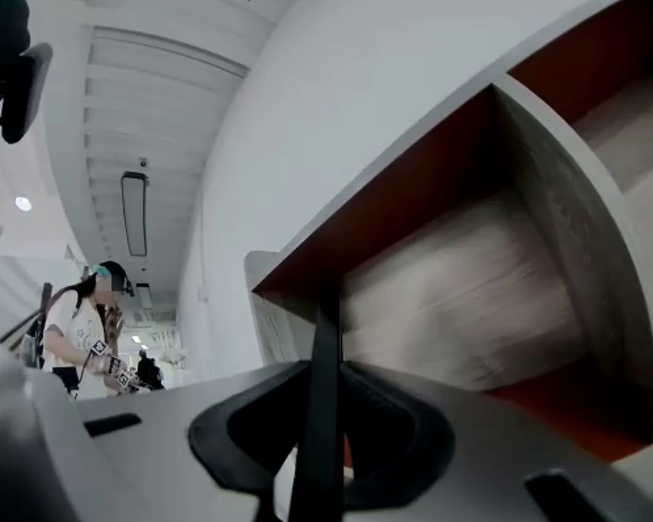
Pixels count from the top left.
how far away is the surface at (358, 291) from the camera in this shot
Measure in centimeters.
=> approx. 29.8 centimeters
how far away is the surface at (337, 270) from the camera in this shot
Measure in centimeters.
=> approx. 29.2 centimeters
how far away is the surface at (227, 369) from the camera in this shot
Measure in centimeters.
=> approx. 81.1 centimeters
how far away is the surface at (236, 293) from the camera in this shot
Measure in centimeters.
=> approx. 70.2 centimeters
